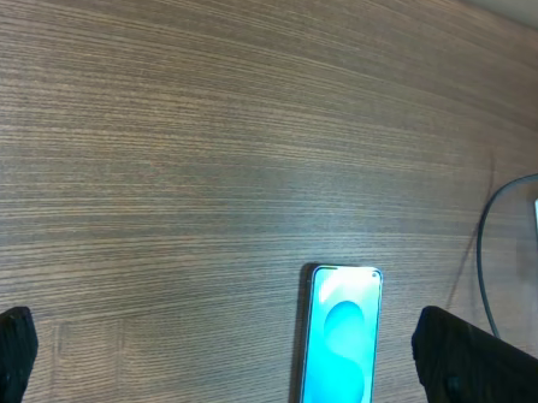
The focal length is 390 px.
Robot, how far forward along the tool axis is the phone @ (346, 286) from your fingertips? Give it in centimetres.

About 17.1 centimetres.

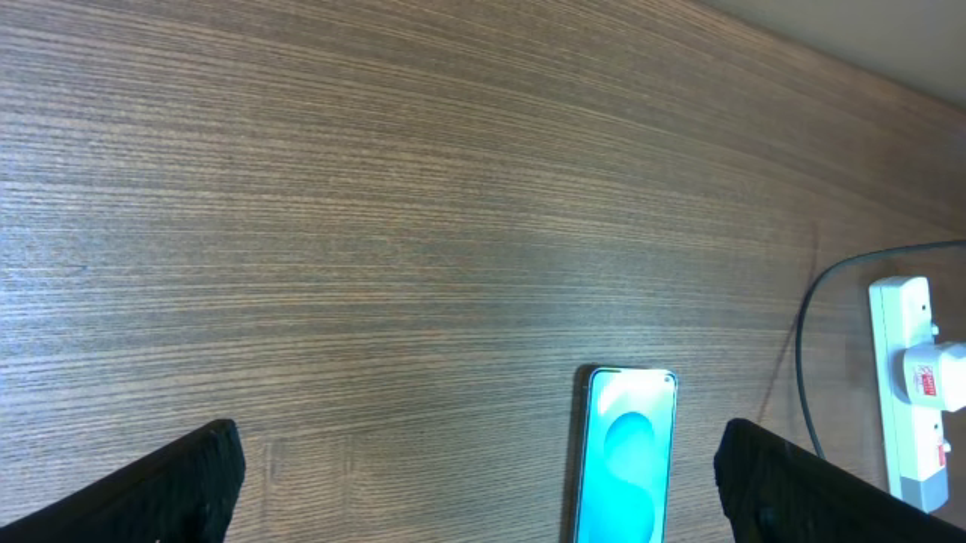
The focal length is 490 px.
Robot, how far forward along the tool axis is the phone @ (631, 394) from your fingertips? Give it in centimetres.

About 17.1 centimetres.

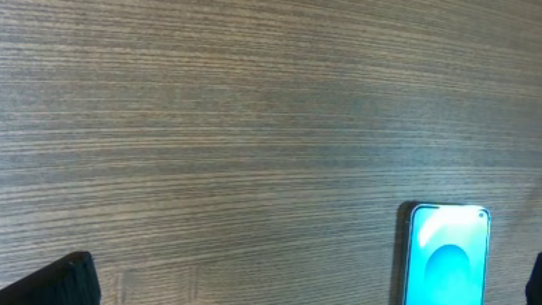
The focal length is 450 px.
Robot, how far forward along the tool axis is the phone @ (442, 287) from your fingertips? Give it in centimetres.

About 15.0 centimetres.

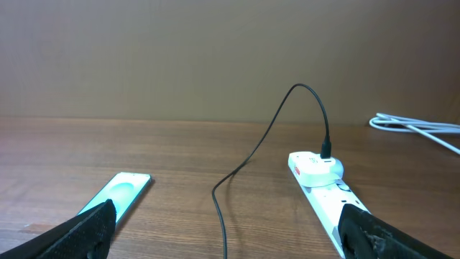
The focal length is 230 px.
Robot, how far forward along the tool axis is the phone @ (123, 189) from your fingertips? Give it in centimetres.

About 23.2 centimetres.

